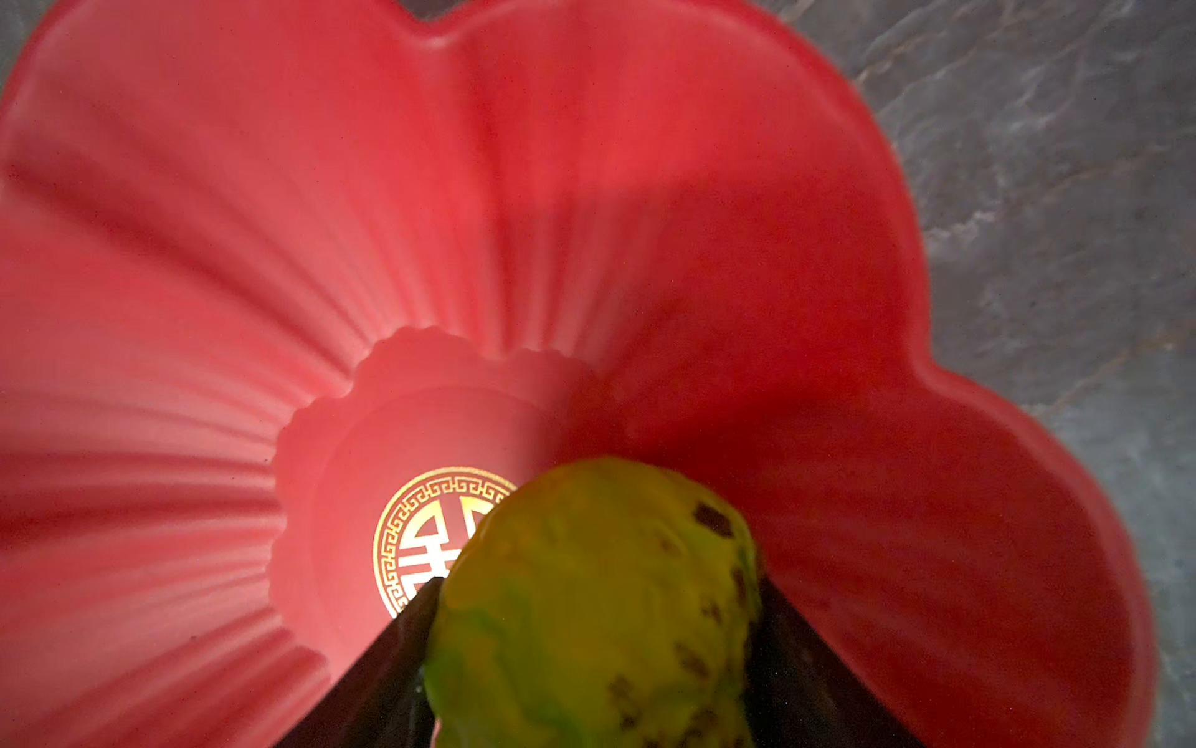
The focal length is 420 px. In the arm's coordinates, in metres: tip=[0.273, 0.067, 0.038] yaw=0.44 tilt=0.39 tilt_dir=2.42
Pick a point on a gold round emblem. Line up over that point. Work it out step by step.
Gold round emblem: pixel (433, 538)
Where the gripper would land: (601, 539)
Gap right in the picture ≈ -0.051 m
Gap up in the picture ≈ -0.003 m
Picture right, in the arm's axes = (cos(yaw), sin(yaw)) = (cos(0.44), sin(0.44)) = (0.905, 0.426)
Picture up, in the arm's axes = (-sin(yaw), cos(yaw)) = (-0.426, 0.905)
Move = gap right × picture right + gap up × picture up = -0.051 × (0.905, 0.426) + (-0.003) × (-0.426, 0.905) = (-0.045, -0.024) m
Target = tip + move = (0.273, 0.067) + (-0.045, -0.024) = (0.228, 0.043) m
Distance to move = √((-0.045)² + (-0.024)²) = 0.051 m
Lined up before the move (within 0.02 m)? 0.051 ≥ 0.02, so no
